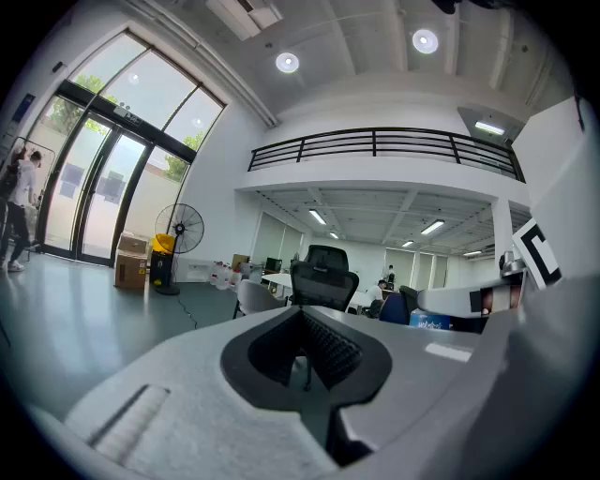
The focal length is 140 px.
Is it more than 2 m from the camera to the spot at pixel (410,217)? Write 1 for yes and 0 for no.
1

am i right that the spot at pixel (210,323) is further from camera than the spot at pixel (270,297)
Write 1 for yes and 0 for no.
1

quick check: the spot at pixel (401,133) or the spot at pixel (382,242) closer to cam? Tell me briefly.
The spot at pixel (401,133), it seems.

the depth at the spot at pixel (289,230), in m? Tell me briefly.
Close to 6.2 m.

